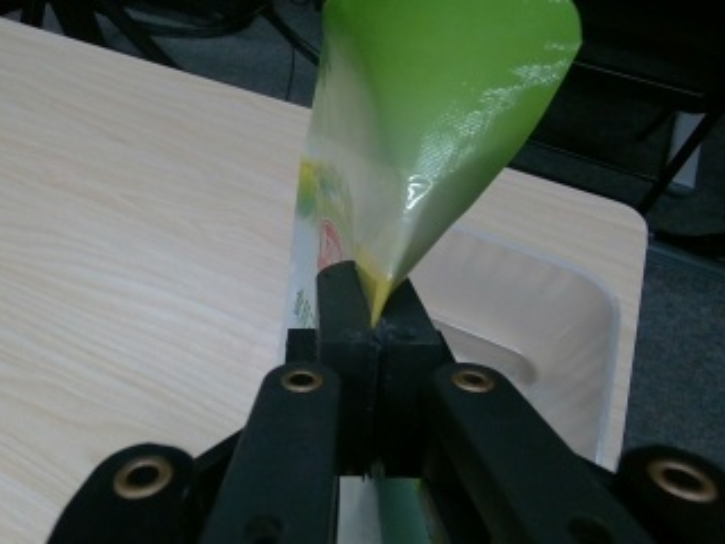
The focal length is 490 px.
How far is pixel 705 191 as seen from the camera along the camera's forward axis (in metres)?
1.339

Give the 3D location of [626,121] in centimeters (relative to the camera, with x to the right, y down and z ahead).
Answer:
(72.9, -42.0, 144.5)

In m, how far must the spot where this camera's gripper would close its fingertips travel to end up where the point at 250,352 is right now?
0.245

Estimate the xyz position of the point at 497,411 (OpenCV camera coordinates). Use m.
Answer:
(0.018, 0.018, 0.067)

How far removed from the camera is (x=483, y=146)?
86 millimetres

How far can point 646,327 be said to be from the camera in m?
1.111

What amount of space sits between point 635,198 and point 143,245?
124.5cm

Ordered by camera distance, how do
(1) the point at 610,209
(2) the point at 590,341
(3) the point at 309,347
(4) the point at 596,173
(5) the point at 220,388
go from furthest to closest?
1. (4) the point at 596,173
2. (1) the point at 610,209
3. (5) the point at 220,388
4. (2) the point at 590,341
5. (3) the point at 309,347

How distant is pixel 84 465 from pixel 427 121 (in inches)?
12.24

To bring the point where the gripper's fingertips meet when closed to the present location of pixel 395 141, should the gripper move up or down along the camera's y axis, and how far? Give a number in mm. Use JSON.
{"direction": "up", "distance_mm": 32}

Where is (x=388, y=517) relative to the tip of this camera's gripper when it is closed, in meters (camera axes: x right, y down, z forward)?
(0.007, 0.033, -0.030)

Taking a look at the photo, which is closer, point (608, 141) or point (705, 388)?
point (705, 388)

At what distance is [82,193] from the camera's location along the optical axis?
0.408 meters

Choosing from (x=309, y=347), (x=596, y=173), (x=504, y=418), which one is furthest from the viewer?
(x=596, y=173)

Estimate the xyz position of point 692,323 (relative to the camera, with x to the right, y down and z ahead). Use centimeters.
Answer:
(70.3, 11.0, 112.6)

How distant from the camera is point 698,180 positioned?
53.59 inches

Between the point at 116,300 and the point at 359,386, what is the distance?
329mm

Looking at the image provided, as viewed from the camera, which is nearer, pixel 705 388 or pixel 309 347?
pixel 309 347

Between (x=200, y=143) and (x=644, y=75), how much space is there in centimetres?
83.3

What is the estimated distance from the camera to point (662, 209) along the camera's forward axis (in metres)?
1.296

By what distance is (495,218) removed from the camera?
16.64 inches

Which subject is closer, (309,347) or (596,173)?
(309,347)

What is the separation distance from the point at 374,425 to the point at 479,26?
70 mm

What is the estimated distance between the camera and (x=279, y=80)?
4.972 feet

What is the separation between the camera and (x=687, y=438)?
0.990 metres

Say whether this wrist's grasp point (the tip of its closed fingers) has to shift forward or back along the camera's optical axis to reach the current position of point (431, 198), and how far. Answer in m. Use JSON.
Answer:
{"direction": "back", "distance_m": 0.025}

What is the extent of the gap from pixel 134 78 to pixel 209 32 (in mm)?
1279
